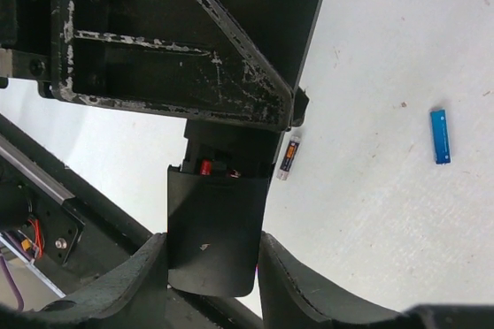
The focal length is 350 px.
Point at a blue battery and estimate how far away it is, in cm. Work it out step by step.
Pixel: (437, 116)
Edges: (437, 111), (443, 163)
Apparent size = sqrt((443 - 437)^2 + (163 - 111)^2) = 52 px
True size: about 4.1 cm
Depth = focal length * true size / apparent size = 350 * 4.1 / 52 = 27.6 cm
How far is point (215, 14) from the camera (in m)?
0.111
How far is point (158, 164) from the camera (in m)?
0.383
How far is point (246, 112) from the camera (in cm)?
11.6
